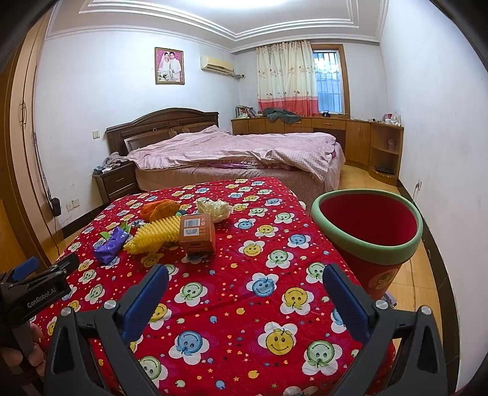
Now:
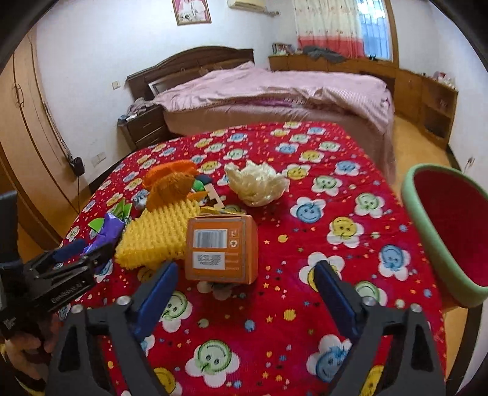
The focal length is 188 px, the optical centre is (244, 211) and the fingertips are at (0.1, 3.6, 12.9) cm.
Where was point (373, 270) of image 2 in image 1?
[283, 245]
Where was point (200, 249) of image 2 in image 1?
[187, 227]
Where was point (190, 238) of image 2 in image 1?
[182, 224]
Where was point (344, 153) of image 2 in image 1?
[274, 194]
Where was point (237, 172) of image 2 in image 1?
[203, 203]
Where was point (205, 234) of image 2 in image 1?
[189, 221]
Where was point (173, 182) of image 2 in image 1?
[168, 205]
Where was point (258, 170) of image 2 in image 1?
[215, 203]
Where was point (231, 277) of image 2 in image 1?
[201, 238]
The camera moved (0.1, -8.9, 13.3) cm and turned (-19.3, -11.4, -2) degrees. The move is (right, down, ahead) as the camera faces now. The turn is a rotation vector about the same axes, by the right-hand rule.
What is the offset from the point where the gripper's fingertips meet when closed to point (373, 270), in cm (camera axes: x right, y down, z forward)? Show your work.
Same point in image 1: (283, 245)
Lens distortion: too large to triangulate
Estimated depth: about 12.9 cm
Right of the camera: about 11.1 cm
Down from the camera: about 5.1 cm
Offset = (right, down, depth) - fingertips = (11.1, 5.1, 12.9) - (0.1, 3.6, 12.9) = (11.0, 1.5, 0.0) cm
Between the fingers? no
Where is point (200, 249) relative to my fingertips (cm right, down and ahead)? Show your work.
Same point in image 1: (187, 227)
Lens distortion: small
Without the rotation = (187, 227) rotated by (19.3, 11.4, 2) degrees = (226, 162)
Parallax in y = 162 - 249 = -87 px
Pixels from centre = 162 - 211 = -49 px
Depth = (focal length * move down - pixels from centre * move ahead) / parallax = (188 * (-8.9) - (-49) * 13.3) / (-87) = (-1673.2 - (-651.7)) / (-87) = -1021.5 / (-87) = 11.7 cm
Right of the camera = (x - centre x) * depth / focal length = (200 - 244) * 11.7 / 188 = -2.7 cm
Down from the camera = (y - centre y) * depth / focal length = (249 - 211) * 11.7 / 188 = 2.4 cm
Offset = (right, down, depth) - fingertips = (-2.7, 2.4, 11.7) - (0.1, 3.6, 12.9) = (-2.8, -1.2, -1.2) cm
Between the fingers? maybe
